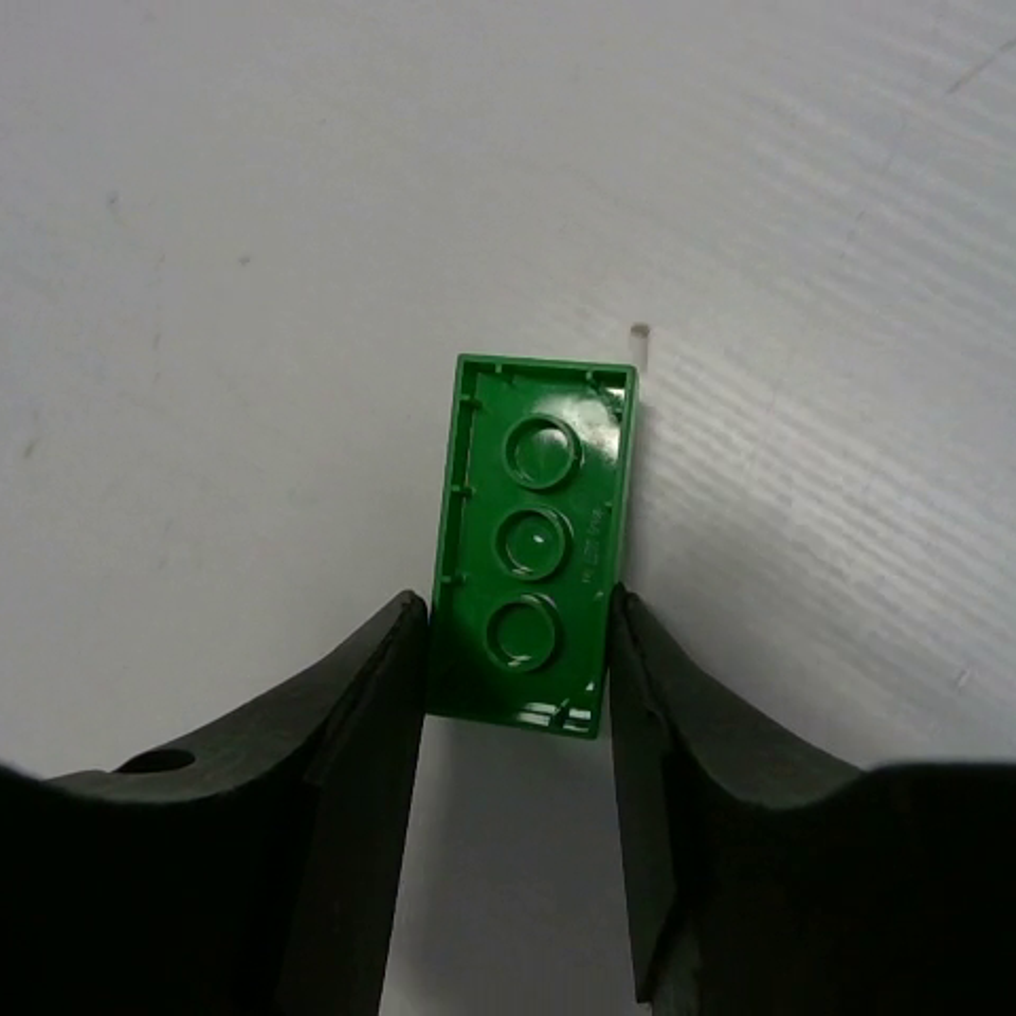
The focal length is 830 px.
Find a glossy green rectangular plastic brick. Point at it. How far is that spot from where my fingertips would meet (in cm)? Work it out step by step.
Where the fingertips would meet: at (520, 613), depth ≈ 14.9 cm
Glossy green rectangular plastic brick: at (542, 428), depth ≈ 14.3 cm
Ahead = object depth - fingertip depth = 14.3 - 14.9 = -0.6 cm
Right of the fingertips ≈ 0.4 cm
Down from the fingertips ≈ -3.2 cm
Straight-line distance = sqrt(ahead^2 + right^2 + down^2) = sqrt((-0.6)^2 + 0.4^2 + (-3.2)^2) = 3.3 cm
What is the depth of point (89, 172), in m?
0.19
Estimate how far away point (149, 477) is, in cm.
18.1
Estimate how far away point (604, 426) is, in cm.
14.2
